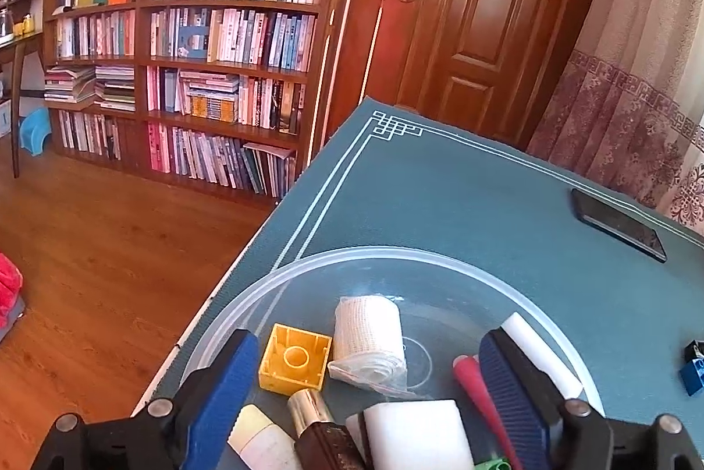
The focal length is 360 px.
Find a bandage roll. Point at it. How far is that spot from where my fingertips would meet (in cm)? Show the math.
Where the fingertips would meet: pixel (367, 332), depth ≈ 13.1 cm
Bandage roll: pixel (370, 346), depth ≈ 16.6 cm
Ahead = object depth - fingertip depth = 16.6 - 13.1 = 3.5 cm
Right of the fingertips ≈ 0.1 cm
Down from the fingertips ≈ 1.6 cm
Distance = √(ahead² + right² + down²) = √(3.5² + 0.1² + 1.6²) = 3.8 cm
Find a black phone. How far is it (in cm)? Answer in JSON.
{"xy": [619, 224], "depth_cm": 39.3}
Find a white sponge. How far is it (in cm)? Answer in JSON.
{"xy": [416, 460], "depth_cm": 12.1}
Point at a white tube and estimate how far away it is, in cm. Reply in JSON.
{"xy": [277, 448], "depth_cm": 13.1}
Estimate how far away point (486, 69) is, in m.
1.141
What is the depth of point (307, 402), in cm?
14.9
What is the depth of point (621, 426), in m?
0.061
